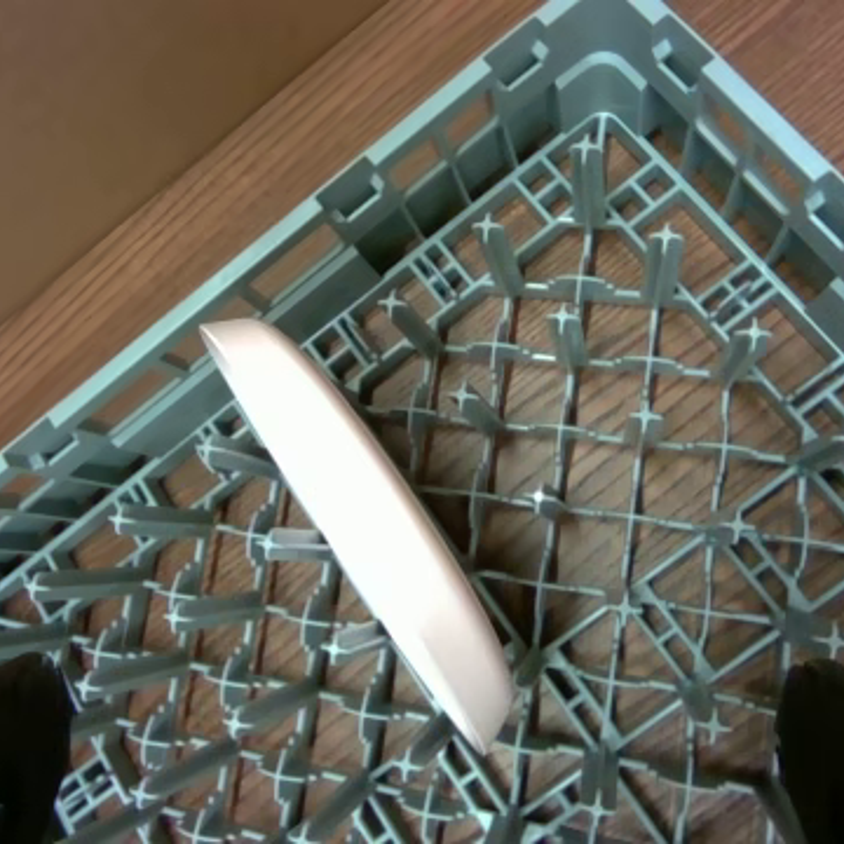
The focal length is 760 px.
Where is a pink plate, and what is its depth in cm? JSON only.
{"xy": [359, 528], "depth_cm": 20.2}
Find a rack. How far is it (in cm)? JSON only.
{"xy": [709, 470], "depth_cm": 36.1}
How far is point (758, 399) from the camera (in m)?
0.362
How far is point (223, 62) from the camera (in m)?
0.426
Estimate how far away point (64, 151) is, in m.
0.410
